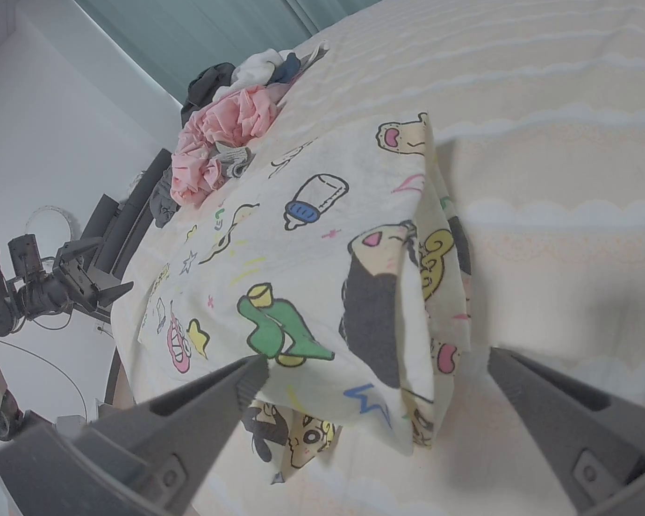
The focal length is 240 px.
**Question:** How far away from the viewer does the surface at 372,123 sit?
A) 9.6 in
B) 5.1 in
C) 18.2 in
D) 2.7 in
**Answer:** B

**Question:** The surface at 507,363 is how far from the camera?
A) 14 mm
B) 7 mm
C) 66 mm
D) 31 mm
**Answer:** C

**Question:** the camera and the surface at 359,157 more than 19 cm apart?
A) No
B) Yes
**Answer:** A

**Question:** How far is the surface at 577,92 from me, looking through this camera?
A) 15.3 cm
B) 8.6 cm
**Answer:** B

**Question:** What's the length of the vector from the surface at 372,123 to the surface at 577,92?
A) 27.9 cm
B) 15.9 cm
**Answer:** B

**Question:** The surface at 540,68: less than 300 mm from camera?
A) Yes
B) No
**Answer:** A

